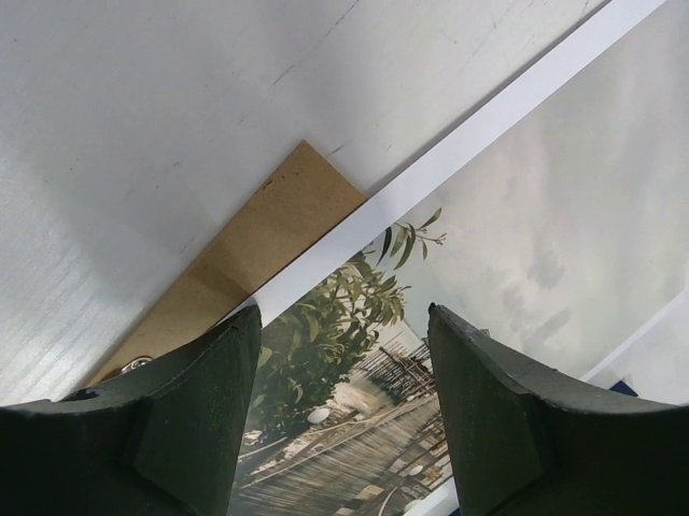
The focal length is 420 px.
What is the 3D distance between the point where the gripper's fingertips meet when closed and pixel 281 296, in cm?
2.7

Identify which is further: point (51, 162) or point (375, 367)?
point (375, 367)

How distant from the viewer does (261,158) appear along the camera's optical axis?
0.128m

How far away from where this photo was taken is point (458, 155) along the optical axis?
158mm

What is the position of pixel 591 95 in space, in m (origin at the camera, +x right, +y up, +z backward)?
(0.097, 0.066, -0.169)

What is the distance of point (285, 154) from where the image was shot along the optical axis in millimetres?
130

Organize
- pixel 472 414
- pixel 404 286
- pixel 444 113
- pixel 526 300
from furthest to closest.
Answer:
1. pixel 526 300
2. pixel 404 286
3. pixel 444 113
4. pixel 472 414

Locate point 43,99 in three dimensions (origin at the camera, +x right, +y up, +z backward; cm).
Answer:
(-6.9, 3.8, -9.9)

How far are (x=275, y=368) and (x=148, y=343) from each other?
55mm

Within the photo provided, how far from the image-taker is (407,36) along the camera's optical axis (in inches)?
4.90

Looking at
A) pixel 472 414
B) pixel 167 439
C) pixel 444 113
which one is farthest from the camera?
pixel 444 113

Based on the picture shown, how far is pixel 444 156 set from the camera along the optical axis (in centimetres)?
15.6

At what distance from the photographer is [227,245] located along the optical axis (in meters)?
0.141

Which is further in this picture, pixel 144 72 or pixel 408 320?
pixel 408 320

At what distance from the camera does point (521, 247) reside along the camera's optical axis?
0.209 m

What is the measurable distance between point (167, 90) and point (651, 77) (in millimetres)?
187

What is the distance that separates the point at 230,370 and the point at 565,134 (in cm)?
15.9

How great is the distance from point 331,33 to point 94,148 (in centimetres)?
6.9

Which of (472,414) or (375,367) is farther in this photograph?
(375,367)

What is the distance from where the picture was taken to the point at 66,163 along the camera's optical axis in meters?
0.108

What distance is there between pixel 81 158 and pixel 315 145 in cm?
6.3

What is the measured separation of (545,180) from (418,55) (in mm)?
91

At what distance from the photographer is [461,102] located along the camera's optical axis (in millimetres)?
146

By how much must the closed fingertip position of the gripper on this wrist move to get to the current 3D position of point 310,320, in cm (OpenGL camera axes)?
(-1.3, -0.7, -2.7)

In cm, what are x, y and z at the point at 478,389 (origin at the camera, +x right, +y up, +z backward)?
(2.9, -2.8, -9.4)

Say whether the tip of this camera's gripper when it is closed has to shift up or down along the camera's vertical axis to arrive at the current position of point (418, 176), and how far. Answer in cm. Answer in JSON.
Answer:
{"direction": "up", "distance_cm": 4.8}

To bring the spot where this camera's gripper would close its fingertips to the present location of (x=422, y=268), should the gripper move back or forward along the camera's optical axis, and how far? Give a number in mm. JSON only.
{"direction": "forward", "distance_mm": 37}
